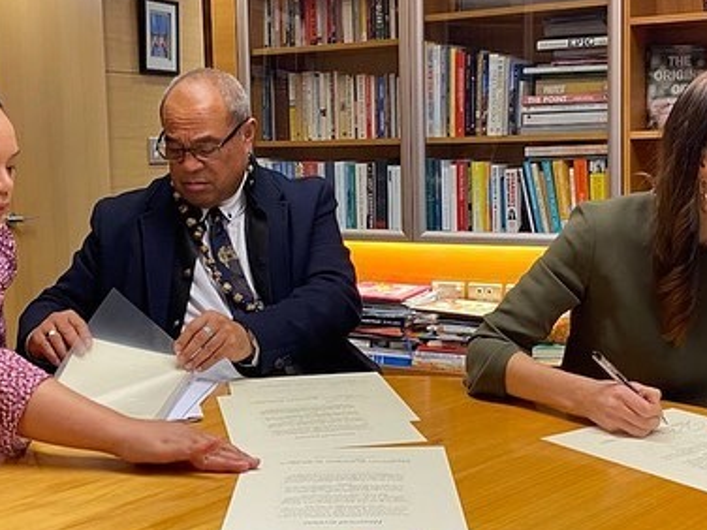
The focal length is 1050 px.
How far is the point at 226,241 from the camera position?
2.33 metres

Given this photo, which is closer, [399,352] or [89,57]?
[399,352]

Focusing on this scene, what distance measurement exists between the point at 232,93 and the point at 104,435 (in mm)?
1088

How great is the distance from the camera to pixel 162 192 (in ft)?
7.76

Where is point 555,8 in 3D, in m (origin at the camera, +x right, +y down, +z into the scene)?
(0.59, -0.76, 3.08)

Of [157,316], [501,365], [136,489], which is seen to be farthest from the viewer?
[157,316]

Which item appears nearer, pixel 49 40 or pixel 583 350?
pixel 583 350

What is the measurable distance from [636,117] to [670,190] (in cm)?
132

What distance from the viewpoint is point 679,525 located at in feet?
3.90

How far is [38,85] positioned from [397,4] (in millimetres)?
1299

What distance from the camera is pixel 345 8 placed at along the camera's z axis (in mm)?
3401

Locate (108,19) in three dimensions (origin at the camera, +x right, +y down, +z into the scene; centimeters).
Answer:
(-100, -100, 421)

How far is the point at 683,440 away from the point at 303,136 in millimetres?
2192

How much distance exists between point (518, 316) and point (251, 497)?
736 millimetres

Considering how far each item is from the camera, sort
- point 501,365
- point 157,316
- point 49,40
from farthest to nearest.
point 49,40, point 157,316, point 501,365

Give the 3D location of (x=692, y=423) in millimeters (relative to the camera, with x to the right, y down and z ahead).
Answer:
(508, 238, 1603)

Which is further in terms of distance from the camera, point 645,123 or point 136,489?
point 645,123

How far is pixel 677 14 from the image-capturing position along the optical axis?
3090 mm

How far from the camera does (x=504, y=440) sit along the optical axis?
4.99 ft

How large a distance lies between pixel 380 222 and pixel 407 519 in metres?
2.24

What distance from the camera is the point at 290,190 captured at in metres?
2.42

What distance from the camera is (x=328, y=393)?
5.68 feet

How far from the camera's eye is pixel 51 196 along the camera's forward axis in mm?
3682
